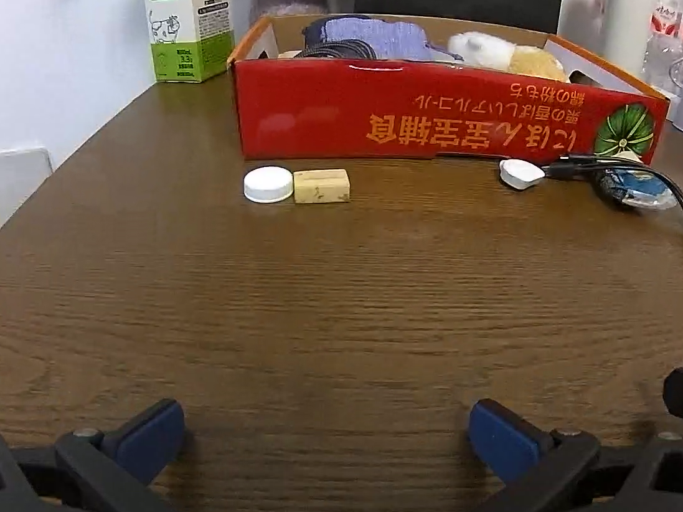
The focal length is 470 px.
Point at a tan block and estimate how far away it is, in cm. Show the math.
Position in the image: (310, 184)
Edge pixels: (294, 187), (349, 185)
Apparent size = sqrt((349 - 294)^2 + (187 - 185)^2) = 55 px
Physical size ≈ 3.1 cm
Distance = focal length * physical size / apparent size = 470 * 3.1 / 55 = 26.5 cm
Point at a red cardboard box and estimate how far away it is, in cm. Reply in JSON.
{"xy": [297, 108], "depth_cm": 27.6}
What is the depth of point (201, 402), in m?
0.163
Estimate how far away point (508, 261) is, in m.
0.223
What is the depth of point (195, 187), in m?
0.279
